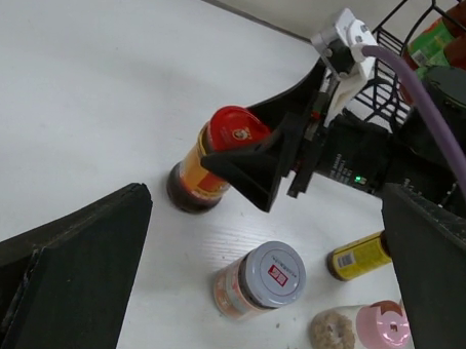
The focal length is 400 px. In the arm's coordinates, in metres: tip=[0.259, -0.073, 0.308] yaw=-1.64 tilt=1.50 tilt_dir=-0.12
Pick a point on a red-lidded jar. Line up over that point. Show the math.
Red-lidded jar: at (194, 190)
Spot straight below the gripper: (111, 326)
Gap right in the image ≈ 0.046 m
Gap up in the image ≈ 0.129 m
Image right, in the arm's axes = (cos(yaw), sin(yaw)) = (cos(-1.64), sin(-1.64)) = (-0.069, -0.998)
Image up, in the arm's axes = (-sin(yaw), cos(yaw)) = (0.998, -0.069)
Move = gap right × image right + gap up × image up = 0.046 × (-0.069, -0.998) + 0.129 × (0.998, -0.069) = (0.126, -0.055) m
New position = tip + move = (0.259, -0.073) + (0.126, -0.055) = (0.385, -0.128) m
Distance to move = √(0.126² + (-0.055)²) = 0.137 m
Lined up before the move (within 0.02 m)? 0.137 ≥ 0.02, so no
